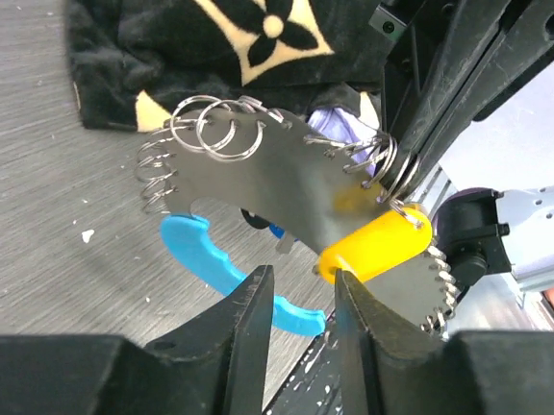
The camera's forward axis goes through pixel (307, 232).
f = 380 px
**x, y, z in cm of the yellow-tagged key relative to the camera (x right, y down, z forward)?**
2.6, 0.5, 14.7

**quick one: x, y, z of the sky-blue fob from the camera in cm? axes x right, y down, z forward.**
-5.0, 1.1, 18.9

